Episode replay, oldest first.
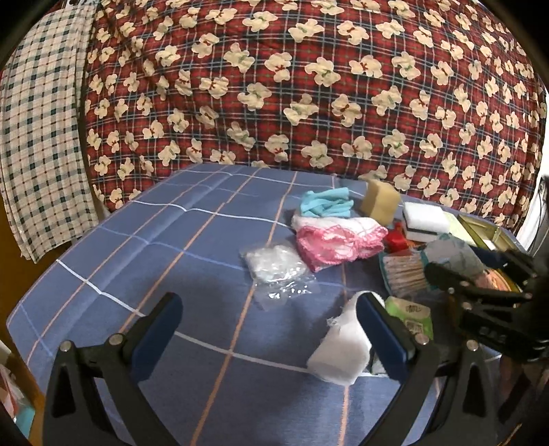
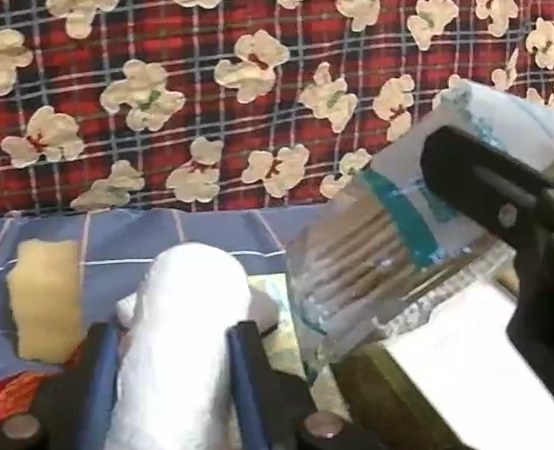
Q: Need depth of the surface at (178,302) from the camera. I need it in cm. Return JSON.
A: {"answer_cm": 12.0}
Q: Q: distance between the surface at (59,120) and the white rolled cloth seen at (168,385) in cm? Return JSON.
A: {"answer_cm": 35.8}
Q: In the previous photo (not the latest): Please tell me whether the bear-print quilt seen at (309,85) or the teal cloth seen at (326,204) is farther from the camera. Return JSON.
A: {"answer": "bear-print quilt"}
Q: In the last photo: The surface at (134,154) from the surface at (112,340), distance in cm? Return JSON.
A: {"answer_cm": 35.7}
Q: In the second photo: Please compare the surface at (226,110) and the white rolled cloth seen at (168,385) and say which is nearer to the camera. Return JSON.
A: {"answer": "white rolled cloth seen at (168,385)"}
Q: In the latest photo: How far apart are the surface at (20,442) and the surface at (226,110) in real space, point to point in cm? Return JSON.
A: {"answer_cm": 41.4}
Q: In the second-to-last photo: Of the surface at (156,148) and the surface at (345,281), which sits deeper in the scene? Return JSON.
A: {"answer": "surface at (156,148)"}
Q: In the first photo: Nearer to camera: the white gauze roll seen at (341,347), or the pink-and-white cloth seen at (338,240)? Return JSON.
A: {"answer": "white gauze roll"}
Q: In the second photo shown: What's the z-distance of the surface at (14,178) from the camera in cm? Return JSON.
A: {"answer_cm": 39.8}
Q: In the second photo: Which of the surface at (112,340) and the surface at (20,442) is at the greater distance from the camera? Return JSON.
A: {"answer": "surface at (112,340)"}
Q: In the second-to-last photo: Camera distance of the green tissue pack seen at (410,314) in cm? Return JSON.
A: {"answer_cm": 13.4}
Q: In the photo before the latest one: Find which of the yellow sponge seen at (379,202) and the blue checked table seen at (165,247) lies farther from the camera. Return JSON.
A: {"answer": "yellow sponge"}
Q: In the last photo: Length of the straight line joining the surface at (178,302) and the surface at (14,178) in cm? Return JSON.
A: {"answer_cm": 36.2}
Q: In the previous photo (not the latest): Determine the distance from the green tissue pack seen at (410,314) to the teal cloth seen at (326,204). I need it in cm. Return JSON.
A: {"answer_cm": 16.5}
